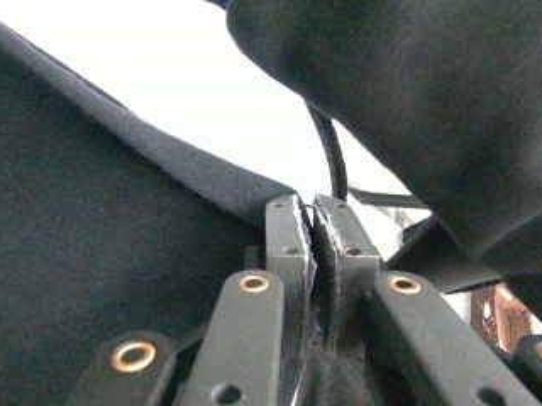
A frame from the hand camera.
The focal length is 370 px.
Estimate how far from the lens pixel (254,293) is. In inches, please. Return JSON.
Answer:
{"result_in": 2.7}
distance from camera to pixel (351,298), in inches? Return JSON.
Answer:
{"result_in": 3.2}
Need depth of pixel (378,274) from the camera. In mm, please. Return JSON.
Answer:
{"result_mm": 77}
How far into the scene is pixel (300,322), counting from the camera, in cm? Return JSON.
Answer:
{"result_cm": 8.3}
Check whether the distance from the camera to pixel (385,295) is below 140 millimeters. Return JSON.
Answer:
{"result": true}
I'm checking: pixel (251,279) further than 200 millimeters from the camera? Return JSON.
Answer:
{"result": false}
